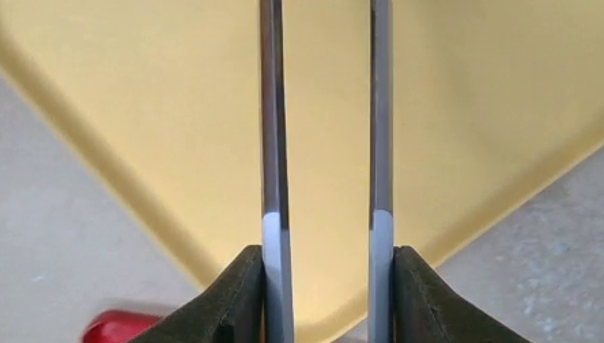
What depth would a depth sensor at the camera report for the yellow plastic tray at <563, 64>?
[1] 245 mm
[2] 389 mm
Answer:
1
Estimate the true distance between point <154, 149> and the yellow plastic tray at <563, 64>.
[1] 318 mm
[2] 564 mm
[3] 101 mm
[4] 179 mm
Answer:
4
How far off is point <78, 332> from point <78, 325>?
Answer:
4 mm
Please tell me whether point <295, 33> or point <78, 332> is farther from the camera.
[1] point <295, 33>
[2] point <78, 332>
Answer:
2
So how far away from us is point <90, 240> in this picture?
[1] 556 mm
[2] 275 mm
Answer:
2
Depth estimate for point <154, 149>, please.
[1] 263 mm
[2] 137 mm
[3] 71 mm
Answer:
1
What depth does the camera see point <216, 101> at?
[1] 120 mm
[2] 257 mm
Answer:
2
